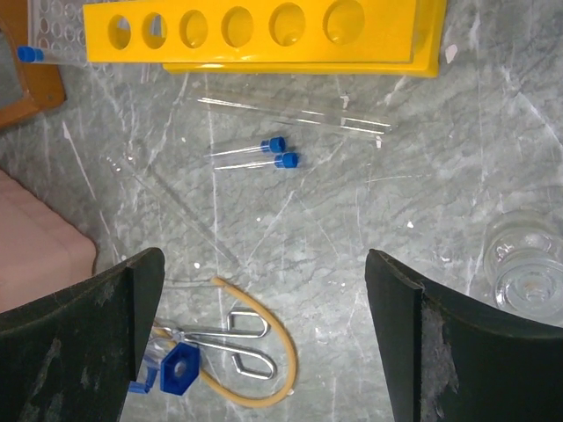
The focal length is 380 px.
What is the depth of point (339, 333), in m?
0.344
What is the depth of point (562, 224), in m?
0.247
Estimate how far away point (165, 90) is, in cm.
36.8
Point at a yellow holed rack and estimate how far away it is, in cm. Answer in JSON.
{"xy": [223, 35], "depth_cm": 22.5}
